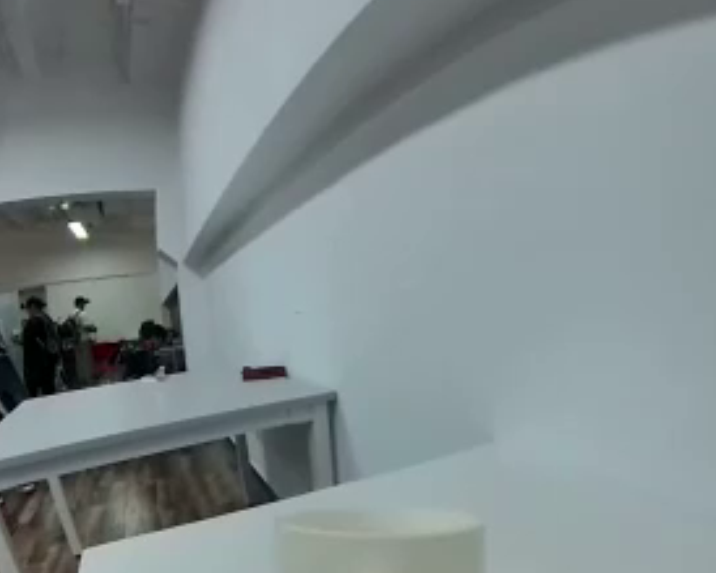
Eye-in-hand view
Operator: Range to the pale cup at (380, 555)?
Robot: 89 mm
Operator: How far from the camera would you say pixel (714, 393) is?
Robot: 307 mm
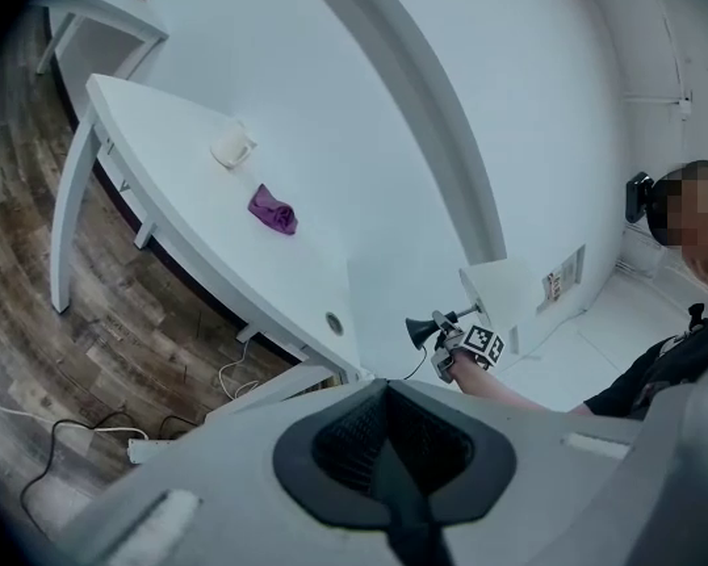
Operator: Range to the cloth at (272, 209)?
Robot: 459 mm
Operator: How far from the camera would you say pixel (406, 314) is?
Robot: 1137 mm
